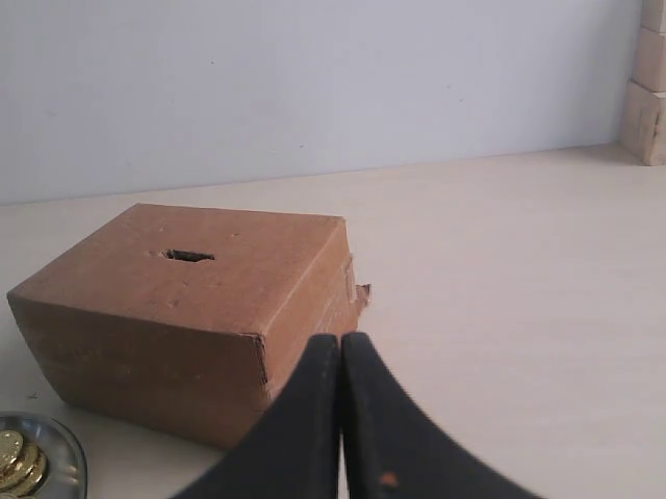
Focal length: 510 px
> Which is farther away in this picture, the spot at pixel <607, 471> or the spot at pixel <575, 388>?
The spot at pixel <575, 388>
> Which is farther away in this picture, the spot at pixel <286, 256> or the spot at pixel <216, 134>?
The spot at pixel <216, 134>
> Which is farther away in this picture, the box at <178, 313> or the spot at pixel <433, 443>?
The box at <178, 313>
